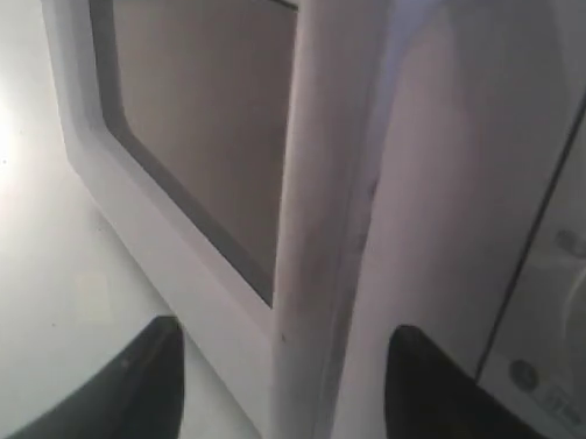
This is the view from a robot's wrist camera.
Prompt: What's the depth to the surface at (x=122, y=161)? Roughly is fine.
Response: Approx. 13 inches

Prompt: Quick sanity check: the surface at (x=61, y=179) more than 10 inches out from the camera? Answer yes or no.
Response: Yes

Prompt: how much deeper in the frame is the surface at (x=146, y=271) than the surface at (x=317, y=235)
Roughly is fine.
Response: Approx. 8 inches

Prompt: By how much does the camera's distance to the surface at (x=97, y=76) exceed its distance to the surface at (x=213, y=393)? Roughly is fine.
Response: Approx. 2 inches

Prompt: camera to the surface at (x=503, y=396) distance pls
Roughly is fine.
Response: Approx. 5 inches

